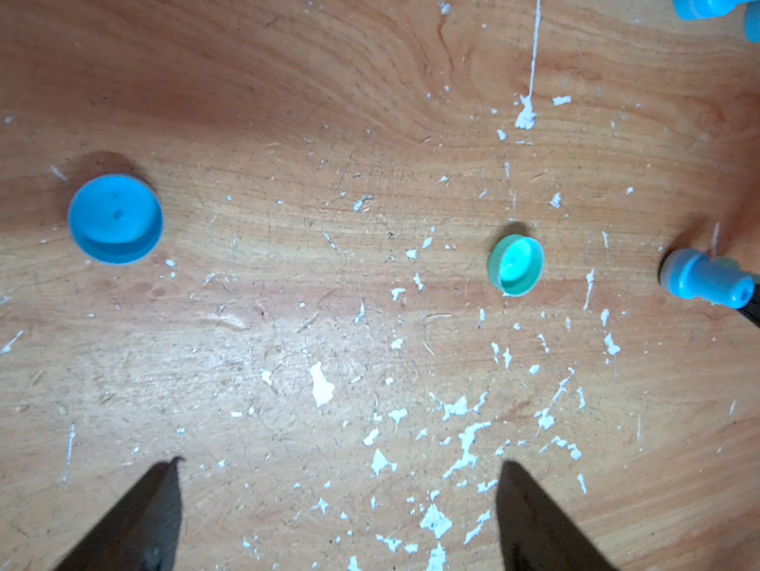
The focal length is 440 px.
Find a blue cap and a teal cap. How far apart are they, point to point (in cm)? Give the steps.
Blue cap: pixel (116, 209), depth ≈ 13.7 cm
Teal cap: pixel (515, 266), depth ≈ 20.7 cm
Difference in the image plane ≈ 15.5 cm
Depth difference = 20.7 − 13.7 = 7.0 cm
Total distance = √(difference in the image plane² + depth difference²) = √(15.5² + 7.0²) = 17.0 cm
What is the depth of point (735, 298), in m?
0.221
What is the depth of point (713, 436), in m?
0.322
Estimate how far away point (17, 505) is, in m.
0.150
